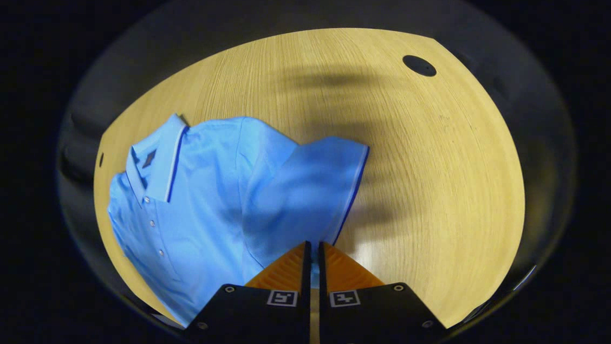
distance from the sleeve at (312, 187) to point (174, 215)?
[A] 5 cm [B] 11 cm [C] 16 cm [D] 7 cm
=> [C] 16 cm
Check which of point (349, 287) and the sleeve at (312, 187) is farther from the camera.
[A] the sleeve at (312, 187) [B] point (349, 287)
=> [A] the sleeve at (312, 187)
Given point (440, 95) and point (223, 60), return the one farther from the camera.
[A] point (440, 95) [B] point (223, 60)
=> [B] point (223, 60)
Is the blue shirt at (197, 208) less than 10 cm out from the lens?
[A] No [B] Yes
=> [A] No
